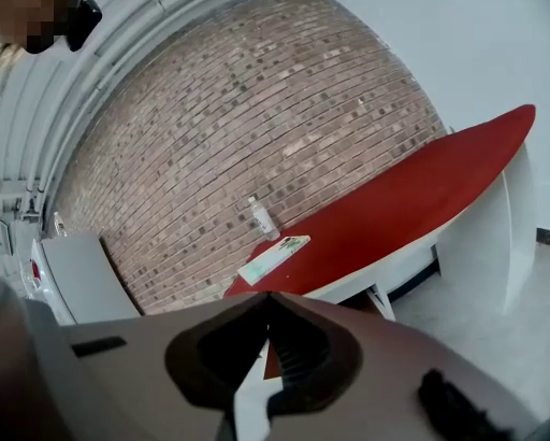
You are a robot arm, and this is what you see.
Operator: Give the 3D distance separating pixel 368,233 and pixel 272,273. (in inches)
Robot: 9.3
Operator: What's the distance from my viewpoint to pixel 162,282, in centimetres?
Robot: 101.8
